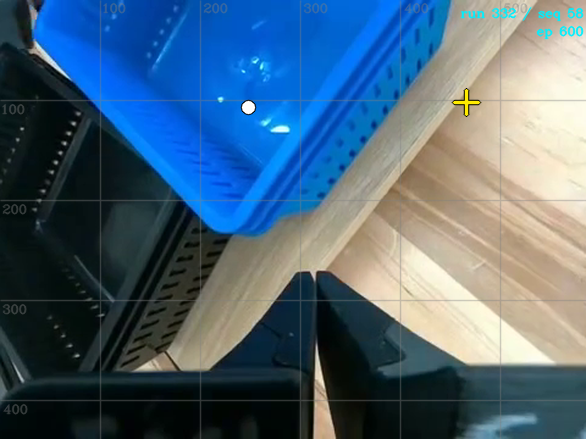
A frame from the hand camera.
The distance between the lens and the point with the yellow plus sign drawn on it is 8 in.
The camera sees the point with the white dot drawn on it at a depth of 8 in.
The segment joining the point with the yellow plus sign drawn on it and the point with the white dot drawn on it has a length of 4 in.
